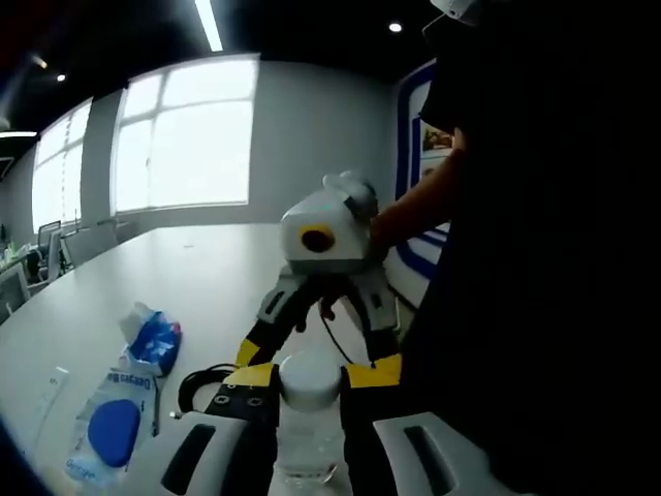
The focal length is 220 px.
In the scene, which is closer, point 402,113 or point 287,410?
point 287,410

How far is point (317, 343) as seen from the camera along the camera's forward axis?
0.388m

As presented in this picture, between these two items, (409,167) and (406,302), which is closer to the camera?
(409,167)

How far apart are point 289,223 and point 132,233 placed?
2.877m

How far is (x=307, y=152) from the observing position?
1.891 meters

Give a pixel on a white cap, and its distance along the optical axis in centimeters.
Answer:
[310,377], 9.7 centimeters

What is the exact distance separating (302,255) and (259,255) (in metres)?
0.722

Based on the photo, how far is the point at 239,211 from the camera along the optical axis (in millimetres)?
2015

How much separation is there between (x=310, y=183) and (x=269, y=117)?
2.613 feet

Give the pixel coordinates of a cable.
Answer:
(196,389)

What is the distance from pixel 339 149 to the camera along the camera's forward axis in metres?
1.911

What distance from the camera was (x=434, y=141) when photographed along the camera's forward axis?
1403 mm

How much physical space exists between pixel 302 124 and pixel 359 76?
86.7 cm

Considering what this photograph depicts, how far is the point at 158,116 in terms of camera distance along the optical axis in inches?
61.10

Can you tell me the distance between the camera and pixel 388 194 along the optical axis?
82.43 inches

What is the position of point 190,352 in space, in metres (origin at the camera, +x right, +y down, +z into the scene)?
(-0.235, 0.164, 0.325)

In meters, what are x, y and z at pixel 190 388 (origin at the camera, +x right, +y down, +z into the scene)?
(-0.193, 0.187, 0.247)

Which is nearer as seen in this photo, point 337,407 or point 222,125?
point 337,407

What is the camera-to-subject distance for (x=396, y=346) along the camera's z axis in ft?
0.518

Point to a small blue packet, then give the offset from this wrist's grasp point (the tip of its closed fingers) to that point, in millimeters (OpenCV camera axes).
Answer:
(154,335), offset (-284, 75, 161)
